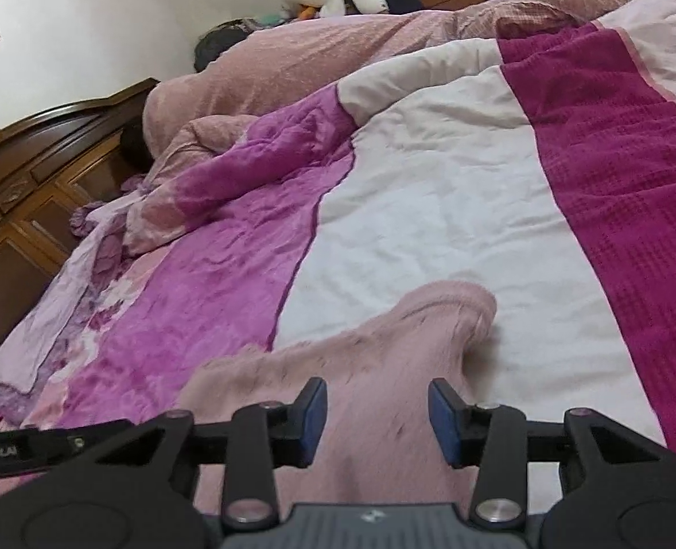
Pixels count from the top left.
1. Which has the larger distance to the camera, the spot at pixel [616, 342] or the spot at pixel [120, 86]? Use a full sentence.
When the spot at pixel [616, 342] and the spot at pixel [120, 86] are compared by camera distance, the farther is the spot at pixel [120, 86].
